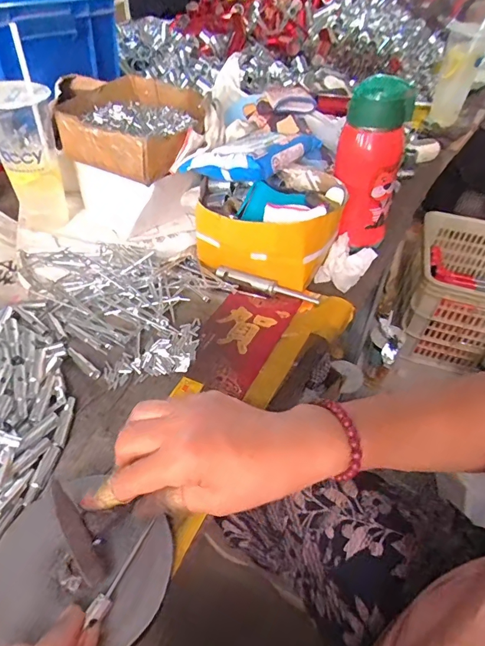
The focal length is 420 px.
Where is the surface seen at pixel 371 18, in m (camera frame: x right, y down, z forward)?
(0.389, -0.921, 1.265)

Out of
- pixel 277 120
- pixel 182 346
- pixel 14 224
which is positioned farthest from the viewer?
pixel 277 120

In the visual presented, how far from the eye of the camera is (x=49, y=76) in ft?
2.254

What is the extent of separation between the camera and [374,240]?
1.913 ft

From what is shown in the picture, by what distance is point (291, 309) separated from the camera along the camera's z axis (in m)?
0.494

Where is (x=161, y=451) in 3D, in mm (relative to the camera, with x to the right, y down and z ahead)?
(-55, 87, 283)

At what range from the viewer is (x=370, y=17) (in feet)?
4.105

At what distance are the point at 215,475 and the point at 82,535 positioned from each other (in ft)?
0.345

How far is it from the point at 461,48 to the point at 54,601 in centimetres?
120.3

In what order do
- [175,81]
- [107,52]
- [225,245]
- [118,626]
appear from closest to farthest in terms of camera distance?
1. [118,626]
2. [225,245]
3. [107,52]
4. [175,81]

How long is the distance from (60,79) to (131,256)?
0.347 metres

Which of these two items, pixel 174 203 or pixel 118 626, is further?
pixel 174 203

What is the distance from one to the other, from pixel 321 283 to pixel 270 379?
17.2cm

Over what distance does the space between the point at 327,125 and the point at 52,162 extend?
1.400 feet

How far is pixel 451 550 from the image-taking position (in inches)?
17.39

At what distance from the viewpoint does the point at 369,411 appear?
33.7cm

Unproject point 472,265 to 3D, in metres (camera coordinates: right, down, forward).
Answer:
(0.730, -0.182, 1.326)

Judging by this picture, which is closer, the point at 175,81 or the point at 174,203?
the point at 174,203

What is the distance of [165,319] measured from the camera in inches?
18.95

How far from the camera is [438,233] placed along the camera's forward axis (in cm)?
130.5

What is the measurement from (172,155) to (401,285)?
0.836 metres

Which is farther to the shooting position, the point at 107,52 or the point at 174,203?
the point at 107,52

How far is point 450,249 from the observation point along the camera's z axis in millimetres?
1320
